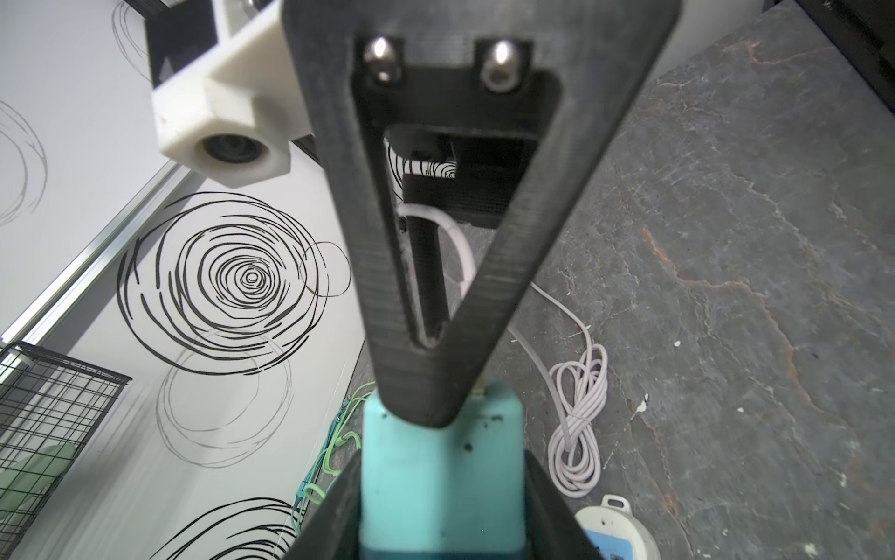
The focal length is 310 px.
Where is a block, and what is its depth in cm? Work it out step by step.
Position in the image: (441, 465)
Endpoints: (361, 472), (524, 472)
Span in pixels = 524 - 361 = 163 px
Real span ≈ 3.9 cm
Depth = focal length * real span / span in pixels = 310 * 3.9 / 163 = 7.4 cm
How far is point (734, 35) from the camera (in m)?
0.365
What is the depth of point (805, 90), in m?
0.282
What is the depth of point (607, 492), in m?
0.244
